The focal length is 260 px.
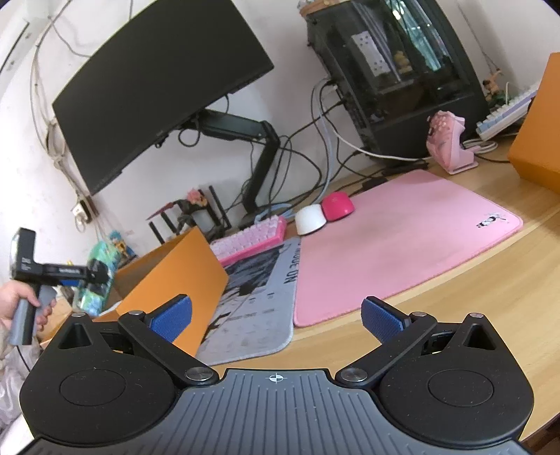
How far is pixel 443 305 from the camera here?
0.188 m

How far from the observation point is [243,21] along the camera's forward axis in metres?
0.419

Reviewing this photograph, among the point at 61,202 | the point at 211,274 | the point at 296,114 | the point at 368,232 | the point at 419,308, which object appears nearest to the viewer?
the point at 419,308

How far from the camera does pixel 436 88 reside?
0.471 metres

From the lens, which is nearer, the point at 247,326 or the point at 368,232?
the point at 247,326

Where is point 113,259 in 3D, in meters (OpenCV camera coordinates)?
(-0.277, 0.043, 0.384)

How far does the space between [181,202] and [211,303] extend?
0.531 meters

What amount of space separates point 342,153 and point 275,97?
258mm

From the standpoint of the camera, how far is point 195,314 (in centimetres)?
33.5

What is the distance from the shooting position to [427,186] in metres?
0.401

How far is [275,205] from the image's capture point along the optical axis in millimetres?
760

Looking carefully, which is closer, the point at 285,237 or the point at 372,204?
the point at 372,204

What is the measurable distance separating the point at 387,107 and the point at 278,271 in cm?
44.5

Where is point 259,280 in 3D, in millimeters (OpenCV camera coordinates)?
(-27, 72, 406)

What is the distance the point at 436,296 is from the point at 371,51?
55.5cm

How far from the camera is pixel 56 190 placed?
0.907 metres

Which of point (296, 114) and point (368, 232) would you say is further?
point (296, 114)

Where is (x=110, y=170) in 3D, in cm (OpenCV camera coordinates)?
(-43.1, -16.5, 56.9)

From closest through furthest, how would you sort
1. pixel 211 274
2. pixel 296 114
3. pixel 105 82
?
pixel 211 274, pixel 105 82, pixel 296 114

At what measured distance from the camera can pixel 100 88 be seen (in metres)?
0.484

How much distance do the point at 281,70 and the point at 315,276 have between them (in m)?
0.622

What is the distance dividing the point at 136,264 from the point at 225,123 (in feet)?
1.395

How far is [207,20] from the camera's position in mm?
418
